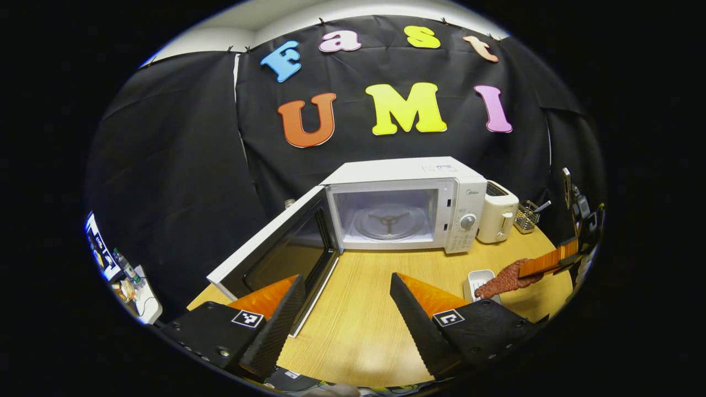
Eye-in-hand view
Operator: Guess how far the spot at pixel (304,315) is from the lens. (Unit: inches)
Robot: 11.8
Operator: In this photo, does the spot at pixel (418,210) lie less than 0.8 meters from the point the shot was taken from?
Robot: Yes.
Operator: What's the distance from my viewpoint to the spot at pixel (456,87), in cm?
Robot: 55.0
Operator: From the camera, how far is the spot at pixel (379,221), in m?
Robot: 0.568
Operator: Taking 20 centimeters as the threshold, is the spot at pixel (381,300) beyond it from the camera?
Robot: Yes.
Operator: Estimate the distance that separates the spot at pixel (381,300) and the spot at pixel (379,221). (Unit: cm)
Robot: 29.6
